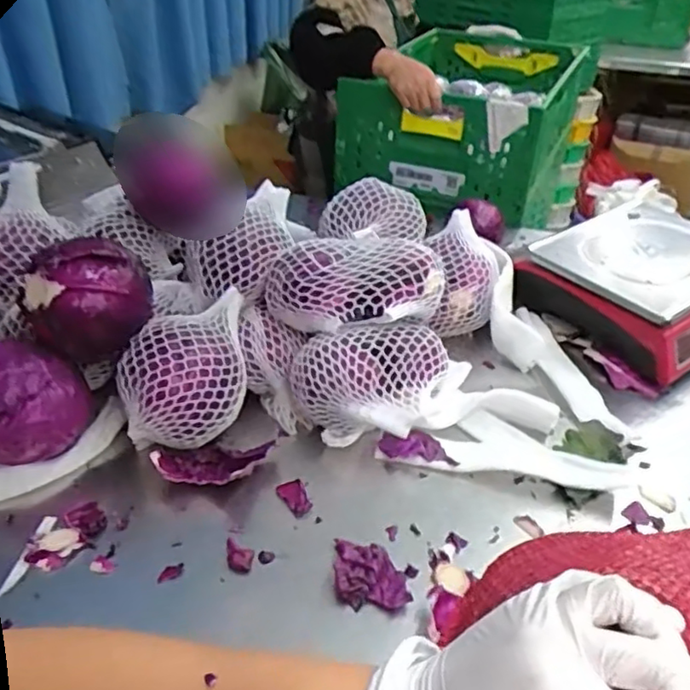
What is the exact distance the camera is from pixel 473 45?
2.376 metres

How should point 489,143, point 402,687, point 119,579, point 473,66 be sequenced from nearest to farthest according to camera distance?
1. point 402,687
2. point 119,579
3. point 489,143
4. point 473,66

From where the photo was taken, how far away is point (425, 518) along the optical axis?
64.9 centimetres

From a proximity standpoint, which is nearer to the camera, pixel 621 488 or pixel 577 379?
pixel 621 488

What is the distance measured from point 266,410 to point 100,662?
475mm

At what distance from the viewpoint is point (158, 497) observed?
67.7cm

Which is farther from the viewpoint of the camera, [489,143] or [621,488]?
[489,143]

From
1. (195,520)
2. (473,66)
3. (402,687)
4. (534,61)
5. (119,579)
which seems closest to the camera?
(402,687)

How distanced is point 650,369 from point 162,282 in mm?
646

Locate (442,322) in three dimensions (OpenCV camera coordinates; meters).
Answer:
(0.142, -0.033, 0.924)

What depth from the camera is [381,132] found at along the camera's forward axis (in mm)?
1576

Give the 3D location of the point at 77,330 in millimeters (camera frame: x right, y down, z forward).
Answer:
(-271, -14, 646)

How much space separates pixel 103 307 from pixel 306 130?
182.6cm

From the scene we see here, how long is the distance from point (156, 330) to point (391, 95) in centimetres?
103.9

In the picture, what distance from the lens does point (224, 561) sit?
59.7 cm

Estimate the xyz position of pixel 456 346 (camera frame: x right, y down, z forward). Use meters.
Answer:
(0.166, 0.002, 0.950)

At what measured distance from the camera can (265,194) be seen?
0.882m

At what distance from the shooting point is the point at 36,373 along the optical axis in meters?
0.638

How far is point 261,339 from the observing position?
2.581 feet

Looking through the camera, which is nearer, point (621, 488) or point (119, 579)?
point (119, 579)

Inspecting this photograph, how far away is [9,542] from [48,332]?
0.684ft

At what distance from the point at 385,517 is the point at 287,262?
0.315 metres

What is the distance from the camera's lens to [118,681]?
1.029ft
